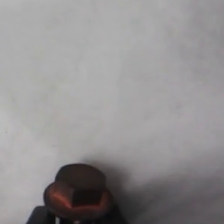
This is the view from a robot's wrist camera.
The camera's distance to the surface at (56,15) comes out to 10.9 centimeters.
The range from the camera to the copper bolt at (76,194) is 9.9 centimeters.
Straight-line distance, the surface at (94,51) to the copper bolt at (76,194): 4.0 centimeters.
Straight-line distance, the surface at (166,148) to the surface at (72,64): 3.6 centimeters.
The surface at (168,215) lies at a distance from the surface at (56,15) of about 6.6 centimeters.
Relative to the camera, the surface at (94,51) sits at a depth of 10.8 centimeters.
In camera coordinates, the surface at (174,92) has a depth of 10.4 centimeters.
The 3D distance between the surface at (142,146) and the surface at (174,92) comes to 1.8 centimeters.
